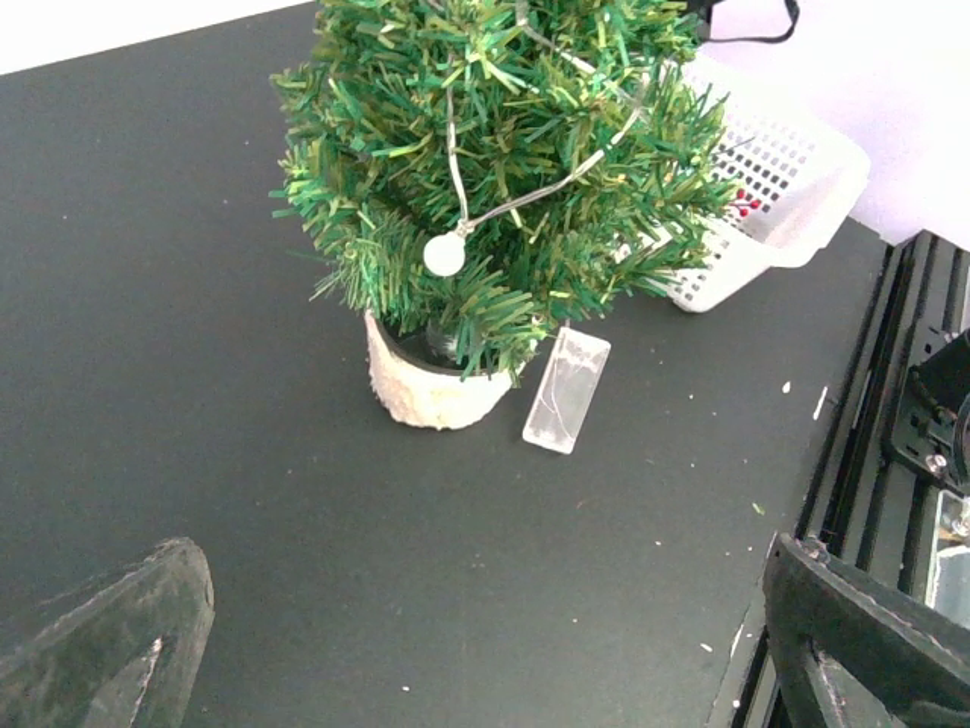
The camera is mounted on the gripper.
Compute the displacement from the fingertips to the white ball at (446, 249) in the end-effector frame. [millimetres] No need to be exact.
Approximately 18 mm left, 15 mm up and 147 mm forward.
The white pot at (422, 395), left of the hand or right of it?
Left!
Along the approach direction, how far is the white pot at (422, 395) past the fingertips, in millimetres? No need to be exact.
227 mm in the pointing direction.
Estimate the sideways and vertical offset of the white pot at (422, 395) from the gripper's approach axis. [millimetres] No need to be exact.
The in-plane displacement from the gripper axis to the white pot at (422, 395) amounts to 40 mm left and 89 mm down.
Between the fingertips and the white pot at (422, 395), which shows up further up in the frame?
The white pot at (422, 395) is further up in the frame.
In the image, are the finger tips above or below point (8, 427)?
In the image, the finger tips are below point (8, 427).
